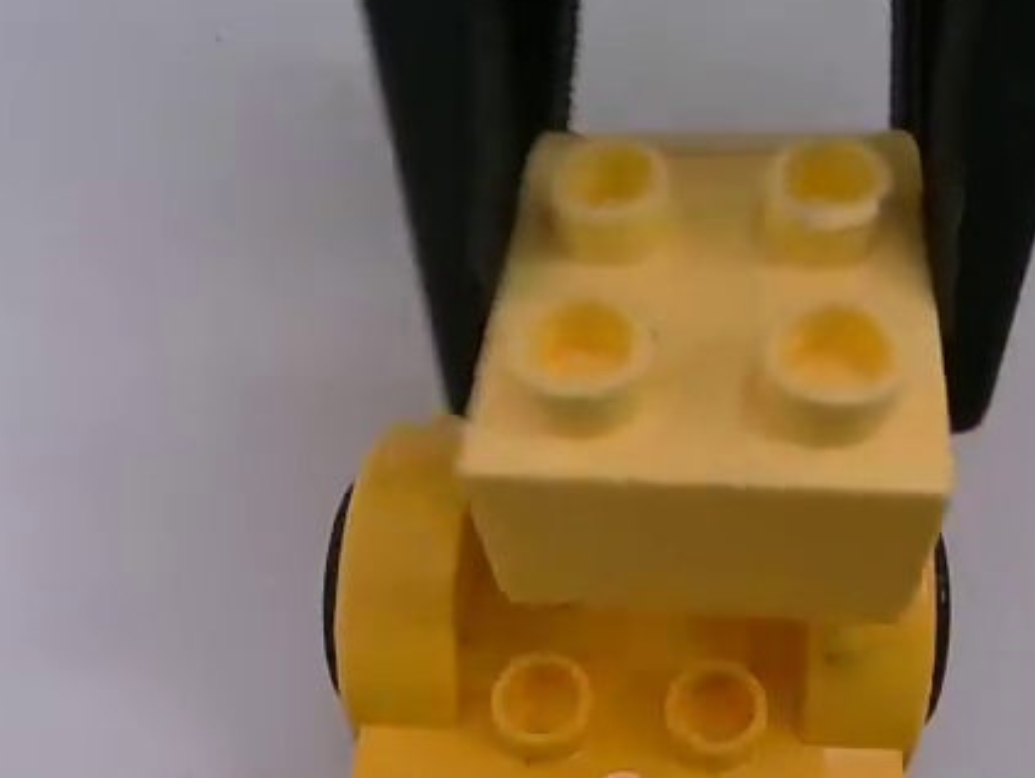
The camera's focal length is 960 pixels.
### Quick check: width of the pale yellow two-by-two brick?
1.2 inches

